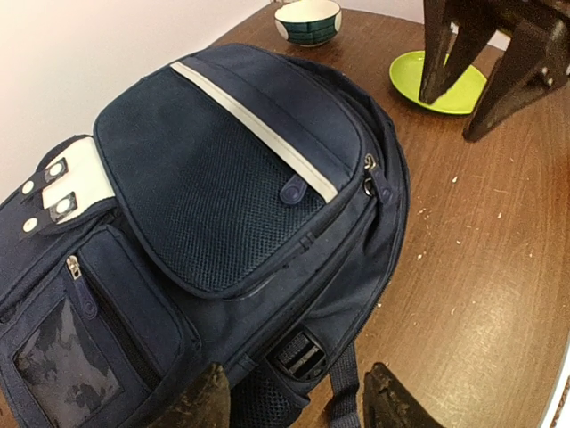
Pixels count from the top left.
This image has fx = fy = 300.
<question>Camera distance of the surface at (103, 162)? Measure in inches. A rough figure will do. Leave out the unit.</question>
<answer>8</answer>
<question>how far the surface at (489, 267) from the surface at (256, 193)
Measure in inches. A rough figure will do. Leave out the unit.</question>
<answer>9</answer>
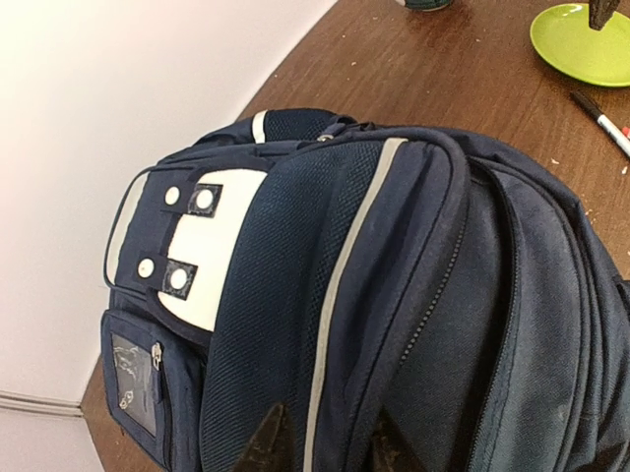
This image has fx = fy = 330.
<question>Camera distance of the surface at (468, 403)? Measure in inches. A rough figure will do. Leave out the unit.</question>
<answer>5</answer>
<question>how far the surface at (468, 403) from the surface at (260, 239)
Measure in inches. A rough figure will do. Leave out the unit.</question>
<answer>5</answer>
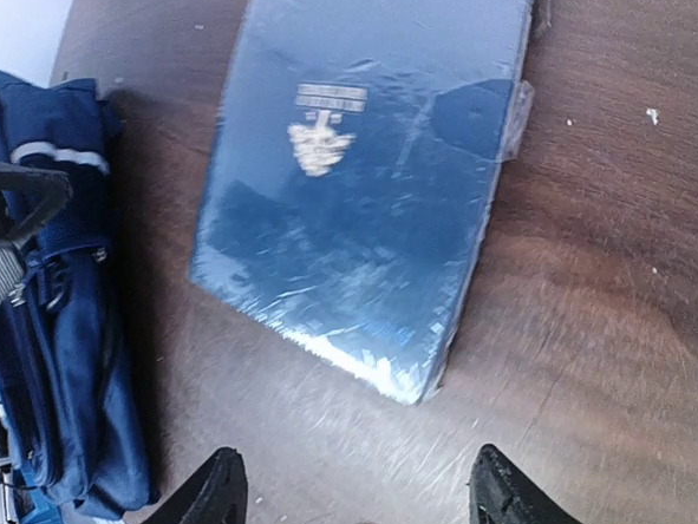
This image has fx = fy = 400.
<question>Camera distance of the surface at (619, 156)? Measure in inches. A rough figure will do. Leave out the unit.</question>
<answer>5</answer>
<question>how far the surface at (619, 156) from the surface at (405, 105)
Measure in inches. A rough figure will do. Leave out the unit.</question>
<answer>3</answer>
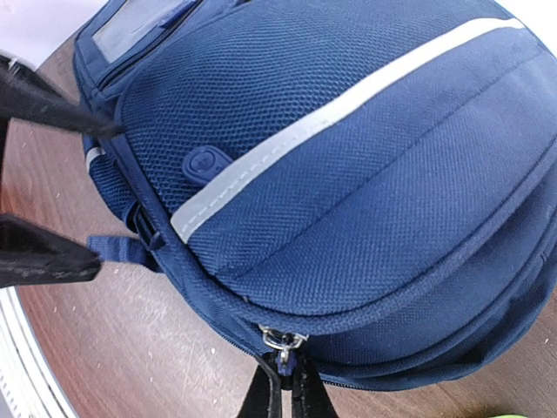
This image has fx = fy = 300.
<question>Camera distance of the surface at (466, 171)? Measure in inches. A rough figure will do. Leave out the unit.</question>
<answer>3</answer>
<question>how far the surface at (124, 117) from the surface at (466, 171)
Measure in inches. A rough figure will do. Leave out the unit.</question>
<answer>5</answer>
